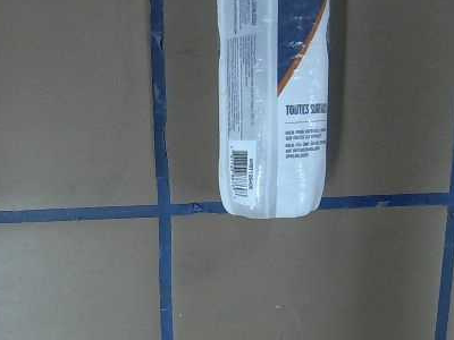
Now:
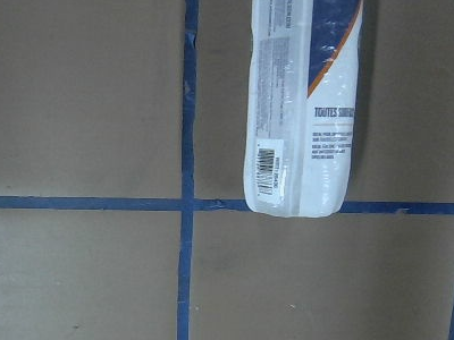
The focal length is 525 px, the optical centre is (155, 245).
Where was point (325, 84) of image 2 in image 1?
[295, 81]
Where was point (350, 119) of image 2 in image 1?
[323, 115]
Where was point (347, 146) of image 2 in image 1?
[322, 143]
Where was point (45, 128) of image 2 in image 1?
[14, 140]
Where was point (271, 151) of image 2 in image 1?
[245, 152]
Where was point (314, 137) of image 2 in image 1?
[287, 136]
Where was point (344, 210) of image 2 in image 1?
[323, 206]
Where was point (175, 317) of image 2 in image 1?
[159, 325]
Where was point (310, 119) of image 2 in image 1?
[282, 117]
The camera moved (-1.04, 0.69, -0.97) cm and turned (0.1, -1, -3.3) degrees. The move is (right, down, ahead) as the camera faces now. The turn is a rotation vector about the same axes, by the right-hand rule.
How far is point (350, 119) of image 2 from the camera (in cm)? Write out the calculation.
Same point in image 1: (323, 115)
Lens distortion: small
Without the rotation = (323, 115) rotated by (-0.1, 1, 3.3) degrees = (340, 125)
Disparity in x = 340 − 350 = -10 px
Pixels from centre = 340 − 155 = 185 px
Depth = (focal length × move right − pixels from centre × move ahead) / disparity = (525 × (-1.04) − 185 × (-0.97)) / (-10) = (-546 − (-179.45)) / (-10) = -366.55 / (-10) = 36.7 cm
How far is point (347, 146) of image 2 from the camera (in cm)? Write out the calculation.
Same point in image 1: (322, 143)
Lens distortion: small
Without the rotation = (322, 143) rotated by (-0.1, 1, 3.3) degrees = (338, 153)
Disparity in x = 338 − 347 = -9 px, too small to triangulate
Estimated depth ≈ 36.1 cm
